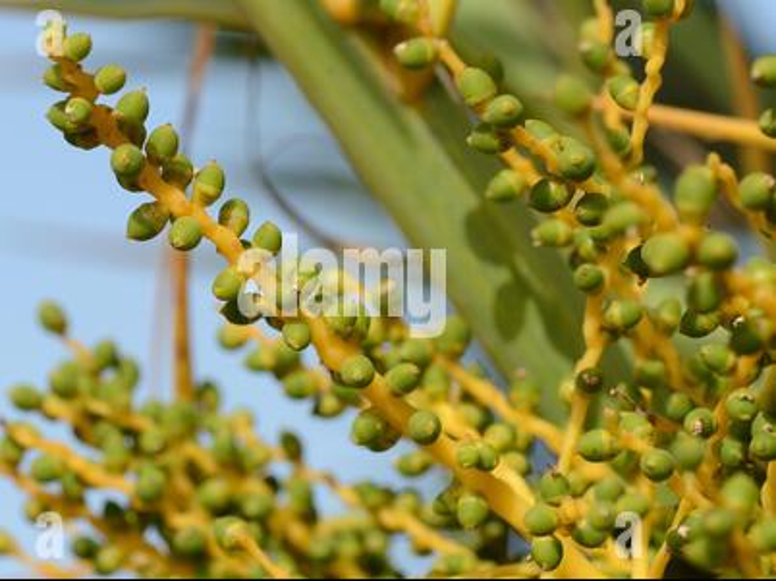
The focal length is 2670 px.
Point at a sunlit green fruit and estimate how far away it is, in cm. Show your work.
Position in the image: (695, 193)
Edges: (692, 222), (699, 166)
Size in the image = √((699 − 692)² + (222 − 166)²) = 56 px
Real size ≈ 1.0 cm
Depth = focal length × real size ÷ size in the image = 2670 × 1.0 ÷ 56 = 47.7 cm
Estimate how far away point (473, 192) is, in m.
0.623
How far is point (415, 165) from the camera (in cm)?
62.5
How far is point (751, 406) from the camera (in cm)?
51.6
